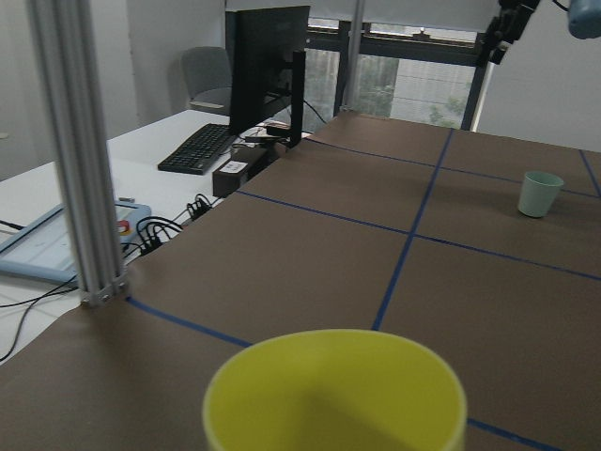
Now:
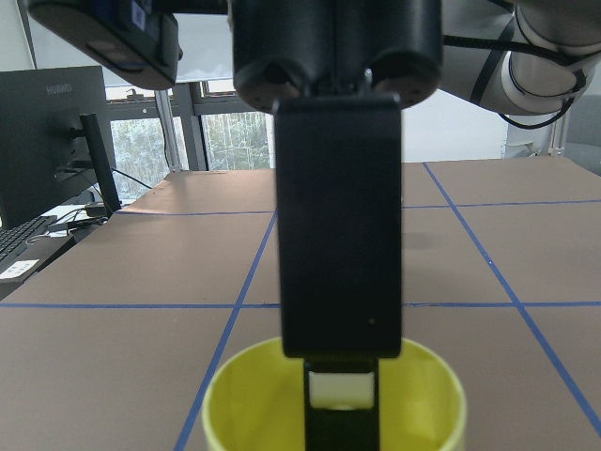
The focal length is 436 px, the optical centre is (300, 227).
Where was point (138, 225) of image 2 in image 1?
[322, 152]
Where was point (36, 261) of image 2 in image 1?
[245, 164]
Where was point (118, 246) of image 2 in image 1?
[311, 167]
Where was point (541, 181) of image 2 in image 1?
out of view
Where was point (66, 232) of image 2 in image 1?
[254, 144]
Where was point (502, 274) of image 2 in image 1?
out of view
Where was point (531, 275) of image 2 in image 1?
out of view
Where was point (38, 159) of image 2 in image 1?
[257, 83]
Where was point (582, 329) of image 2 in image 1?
out of view
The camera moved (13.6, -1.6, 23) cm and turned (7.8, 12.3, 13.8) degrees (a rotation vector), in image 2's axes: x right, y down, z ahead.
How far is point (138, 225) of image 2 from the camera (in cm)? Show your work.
In image 1: (322, 152)
Lens distortion: small
Without the rotation = (322, 152) rotated by (-7.8, -12.3, -13.8) degrees = (217, 219)
Disparity in x = 217 - 138 = 79 px
Pixels from centre = 217 - 300 = -83 px
Depth = (focal length * move right - pixels from centre * move ahead) / disparity = (436 * 13.6 - (-83) * 23) / 79 = (5929.6 - (-1909)) / 79 = 7838.6 / 79 = 99.2 cm
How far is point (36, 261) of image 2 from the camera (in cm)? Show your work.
In image 1: (245, 164)
Lens distortion: small
Without the rotation = (245, 164) rotated by (-7.8, -12.3, -13.8) degrees = (140, 249)
Disparity in x = 140 - 36 = 104 px
Pixels from centre = 140 - 300 = -160 px
Depth = (focal length * move right - pixels from centre * move ahead) / disparity = (436 * 13.6 - (-160) * 23) / 104 = (5929.6 - (-3680)) / 104 = 9609.6 / 104 = 92.4 cm
